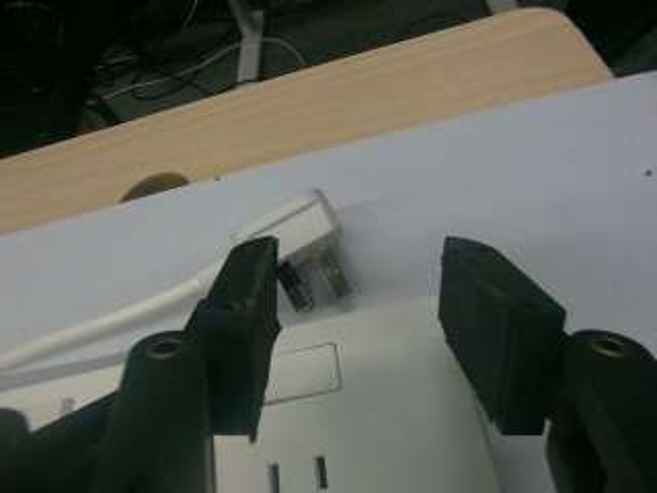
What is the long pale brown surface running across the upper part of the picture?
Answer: It looks like the light wood-grain top of a table or desk.
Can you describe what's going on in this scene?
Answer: Two dark gripper fingers reach over a white device with slots in it, which looks like a power strip or socket. Just beyond it, a white plug with metal prongs and a thick white cord lies on a pale sheet covering part of a wooden table. Loose cables are visible on the dark floor behind the table.
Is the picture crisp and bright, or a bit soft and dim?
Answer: It is a bit soft and dim, with the far background especially dark.
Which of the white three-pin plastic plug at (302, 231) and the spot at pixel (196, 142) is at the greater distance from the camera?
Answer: spot at pixel (196, 142)
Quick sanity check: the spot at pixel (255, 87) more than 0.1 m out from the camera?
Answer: yes
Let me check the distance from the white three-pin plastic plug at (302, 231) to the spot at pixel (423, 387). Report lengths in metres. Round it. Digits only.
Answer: 0.06
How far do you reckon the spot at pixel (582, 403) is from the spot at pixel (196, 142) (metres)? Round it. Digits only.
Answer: 0.26
